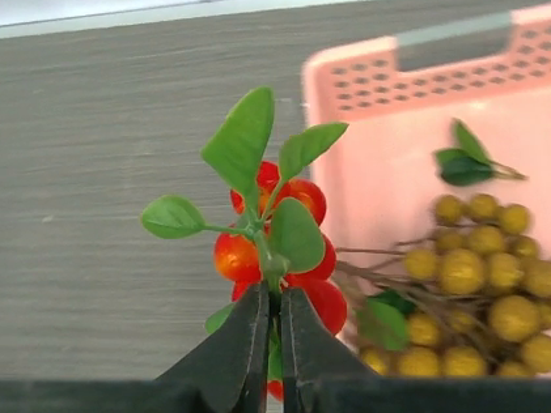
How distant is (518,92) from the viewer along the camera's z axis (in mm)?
410

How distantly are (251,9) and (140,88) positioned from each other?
13.3cm

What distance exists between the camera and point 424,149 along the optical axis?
41.4cm

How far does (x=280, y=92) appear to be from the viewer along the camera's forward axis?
46.8cm

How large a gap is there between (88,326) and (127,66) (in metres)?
0.257

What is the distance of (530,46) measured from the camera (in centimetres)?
36.5

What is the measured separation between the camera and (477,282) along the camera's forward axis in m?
0.295

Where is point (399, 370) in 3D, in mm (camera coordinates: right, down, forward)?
(78, 103, 317)

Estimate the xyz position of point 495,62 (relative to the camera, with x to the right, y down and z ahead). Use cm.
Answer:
(16.1, -10.5, 37.7)

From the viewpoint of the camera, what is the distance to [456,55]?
37.1 cm

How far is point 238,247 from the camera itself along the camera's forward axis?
0.165m

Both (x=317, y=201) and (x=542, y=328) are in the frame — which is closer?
(x=317, y=201)

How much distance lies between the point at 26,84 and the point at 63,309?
0.823ft

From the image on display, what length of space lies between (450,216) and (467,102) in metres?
0.123

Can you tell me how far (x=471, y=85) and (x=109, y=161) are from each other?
1.063ft

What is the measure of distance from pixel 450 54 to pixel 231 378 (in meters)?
0.346

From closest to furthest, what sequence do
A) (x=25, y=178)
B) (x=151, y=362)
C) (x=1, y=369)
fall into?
(x=151, y=362) → (x=1, y=369) → (x=25, y=178)

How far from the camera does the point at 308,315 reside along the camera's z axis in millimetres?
115

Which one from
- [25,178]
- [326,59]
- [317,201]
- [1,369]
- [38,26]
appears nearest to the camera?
[317,201]

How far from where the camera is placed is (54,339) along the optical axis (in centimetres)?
43.6

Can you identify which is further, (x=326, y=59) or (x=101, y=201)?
(x=101, y=201)

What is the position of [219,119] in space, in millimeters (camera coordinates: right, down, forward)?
(-51, -79, 473)

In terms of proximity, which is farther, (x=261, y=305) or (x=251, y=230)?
(x=251, y=230)
